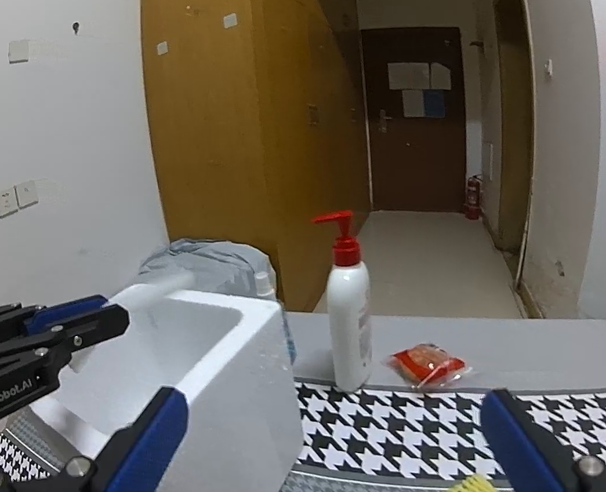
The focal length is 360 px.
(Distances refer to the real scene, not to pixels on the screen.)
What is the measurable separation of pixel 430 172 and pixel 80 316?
12.365ft

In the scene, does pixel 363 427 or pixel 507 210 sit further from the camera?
pixel 507 210

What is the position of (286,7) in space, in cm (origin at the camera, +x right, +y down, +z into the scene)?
(-11.0, -120.5, 148.9)

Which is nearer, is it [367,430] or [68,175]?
[367,430]

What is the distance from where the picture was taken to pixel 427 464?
0.866 ft

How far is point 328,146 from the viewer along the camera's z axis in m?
2.280

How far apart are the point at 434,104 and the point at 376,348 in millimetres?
3490

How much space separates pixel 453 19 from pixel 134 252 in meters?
3.555

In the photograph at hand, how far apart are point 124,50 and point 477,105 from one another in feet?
10.489

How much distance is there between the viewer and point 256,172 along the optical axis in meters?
1.441

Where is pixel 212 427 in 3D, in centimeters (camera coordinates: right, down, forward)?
(-5.5, 10.4, 18.3)

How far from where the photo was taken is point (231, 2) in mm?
1193

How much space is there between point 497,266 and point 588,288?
1284mm

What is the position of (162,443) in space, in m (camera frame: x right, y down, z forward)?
(-0.042, 0.055, 0.085)

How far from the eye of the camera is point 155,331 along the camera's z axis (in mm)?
324

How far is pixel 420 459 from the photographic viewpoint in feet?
0.890

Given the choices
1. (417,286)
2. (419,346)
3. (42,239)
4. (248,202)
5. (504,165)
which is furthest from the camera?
(504,165)

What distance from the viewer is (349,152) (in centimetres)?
288.8

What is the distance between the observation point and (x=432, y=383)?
1.137 feet

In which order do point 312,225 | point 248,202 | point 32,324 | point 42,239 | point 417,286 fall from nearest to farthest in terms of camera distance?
point 32,324 → point 42,239 → point 248,202 → point 312,225 → point 417,286

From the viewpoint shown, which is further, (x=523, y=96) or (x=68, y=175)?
(x=523, y=96)

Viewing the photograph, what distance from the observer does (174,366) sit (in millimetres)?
331

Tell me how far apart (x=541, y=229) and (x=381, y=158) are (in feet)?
7.628
